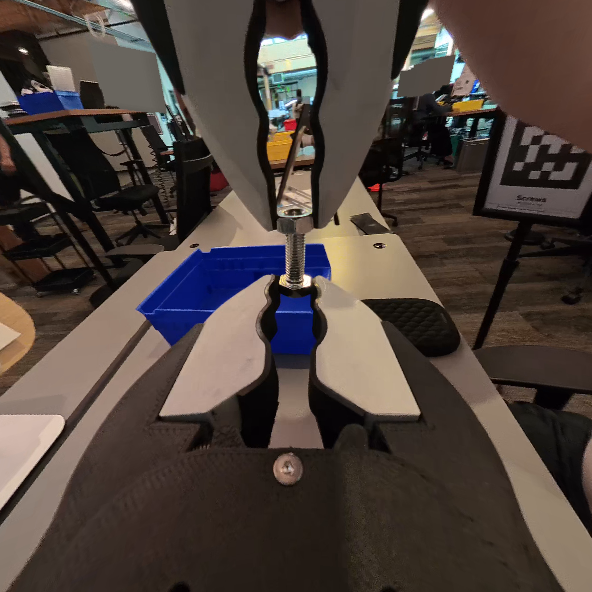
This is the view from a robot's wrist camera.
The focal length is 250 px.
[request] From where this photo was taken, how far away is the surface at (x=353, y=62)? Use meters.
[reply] ~0.078 m
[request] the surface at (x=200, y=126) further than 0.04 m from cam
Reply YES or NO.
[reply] YES
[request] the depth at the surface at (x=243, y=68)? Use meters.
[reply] ~0.078 m
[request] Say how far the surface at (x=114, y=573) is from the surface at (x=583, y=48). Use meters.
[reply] ~0.309 m
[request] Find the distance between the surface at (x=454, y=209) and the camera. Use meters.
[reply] ~2.602 m
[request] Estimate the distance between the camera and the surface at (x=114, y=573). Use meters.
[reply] ~0.038 m
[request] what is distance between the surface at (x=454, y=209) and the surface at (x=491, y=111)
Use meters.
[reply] ~1.917 m
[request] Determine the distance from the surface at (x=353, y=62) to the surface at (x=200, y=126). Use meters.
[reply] ~0.054 m
